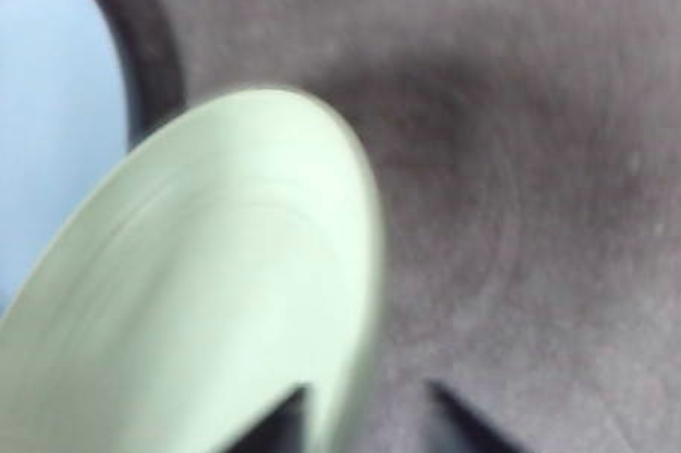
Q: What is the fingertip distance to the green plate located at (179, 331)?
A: approximately 122 millimetres
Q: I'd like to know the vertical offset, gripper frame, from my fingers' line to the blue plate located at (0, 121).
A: up 14 millimetres
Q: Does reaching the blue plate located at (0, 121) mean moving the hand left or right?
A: left
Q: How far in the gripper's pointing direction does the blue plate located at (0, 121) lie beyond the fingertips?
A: approximately 271 millimetres
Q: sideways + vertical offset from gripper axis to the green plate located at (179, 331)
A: left 65 millimetres, down 29 millimetres
